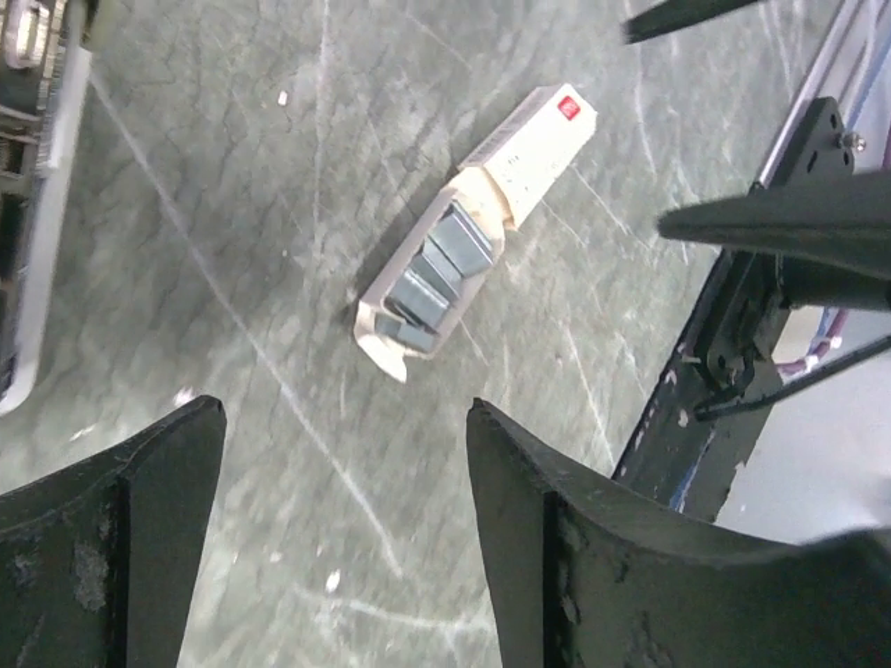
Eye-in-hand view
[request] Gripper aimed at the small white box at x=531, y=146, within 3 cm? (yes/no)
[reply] no
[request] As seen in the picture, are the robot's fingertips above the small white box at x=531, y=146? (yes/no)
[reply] no
